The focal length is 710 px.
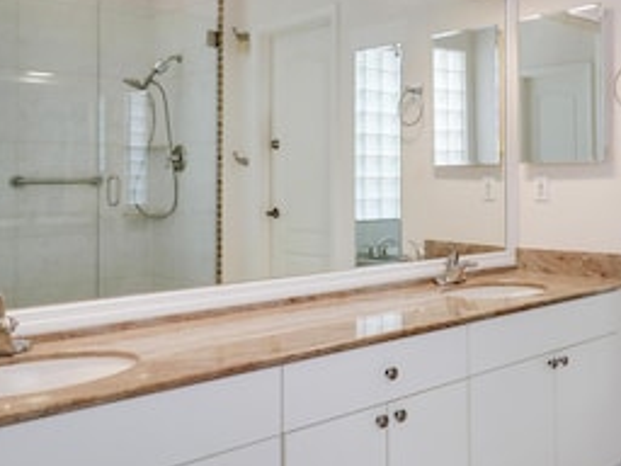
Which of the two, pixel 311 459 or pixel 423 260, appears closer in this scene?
pixel 311 459

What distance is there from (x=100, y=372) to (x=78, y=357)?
6 cm

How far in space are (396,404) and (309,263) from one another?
0.73 metres

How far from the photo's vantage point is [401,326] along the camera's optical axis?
6.48ft

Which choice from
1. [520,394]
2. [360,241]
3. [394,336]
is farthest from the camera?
[360,241]

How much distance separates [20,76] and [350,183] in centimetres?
109

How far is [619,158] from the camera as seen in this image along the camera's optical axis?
8.73 feet

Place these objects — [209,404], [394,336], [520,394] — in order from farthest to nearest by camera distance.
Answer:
[520,394] > [394,336] > [209,404]

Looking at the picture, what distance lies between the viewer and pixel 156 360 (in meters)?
1.73

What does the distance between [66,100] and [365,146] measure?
1.02 meters

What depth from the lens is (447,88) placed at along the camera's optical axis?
290 centimetres

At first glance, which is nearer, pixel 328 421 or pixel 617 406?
pixel 328 421

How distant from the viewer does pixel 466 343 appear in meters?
2.10

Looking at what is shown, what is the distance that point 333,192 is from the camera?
2.60 meters

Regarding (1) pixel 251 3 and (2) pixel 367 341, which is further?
(1) pixel 251 3

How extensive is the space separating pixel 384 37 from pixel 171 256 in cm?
115

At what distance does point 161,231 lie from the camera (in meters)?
2.28

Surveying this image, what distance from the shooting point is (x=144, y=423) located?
5.02 feet

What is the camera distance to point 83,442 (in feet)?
4.80

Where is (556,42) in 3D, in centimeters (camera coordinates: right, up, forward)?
(105, 82, 284)

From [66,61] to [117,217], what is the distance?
1.53 ft

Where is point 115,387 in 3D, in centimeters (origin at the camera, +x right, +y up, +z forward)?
(-36, -30, 152)

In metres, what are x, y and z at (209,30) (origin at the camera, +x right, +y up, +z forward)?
(-0.30, 0.66, 2.37)
